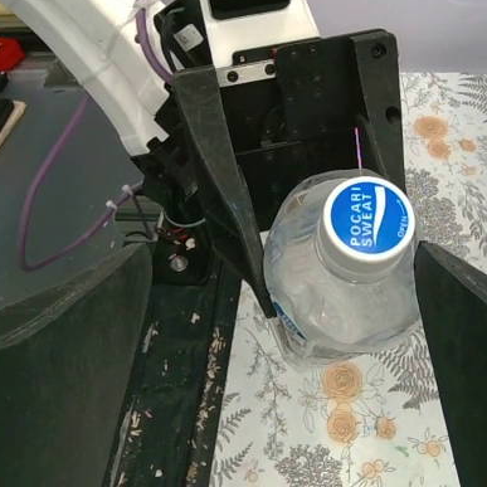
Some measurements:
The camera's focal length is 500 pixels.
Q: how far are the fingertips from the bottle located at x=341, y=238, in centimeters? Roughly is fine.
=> I estimate 2 centimeters.
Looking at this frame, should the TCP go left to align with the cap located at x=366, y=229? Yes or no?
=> No.
